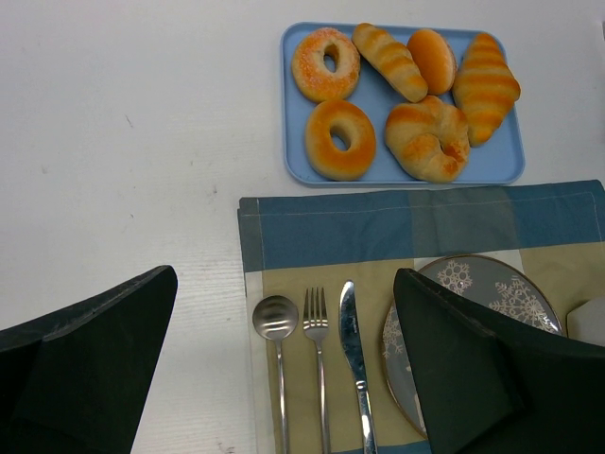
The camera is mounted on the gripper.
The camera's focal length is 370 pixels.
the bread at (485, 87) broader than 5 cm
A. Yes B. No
A

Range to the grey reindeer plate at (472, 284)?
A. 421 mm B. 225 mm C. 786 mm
A

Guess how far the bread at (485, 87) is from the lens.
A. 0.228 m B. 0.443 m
B

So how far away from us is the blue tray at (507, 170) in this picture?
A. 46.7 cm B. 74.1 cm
A

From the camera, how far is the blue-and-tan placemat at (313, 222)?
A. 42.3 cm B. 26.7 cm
A

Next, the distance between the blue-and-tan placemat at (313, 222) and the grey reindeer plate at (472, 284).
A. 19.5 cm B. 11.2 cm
A

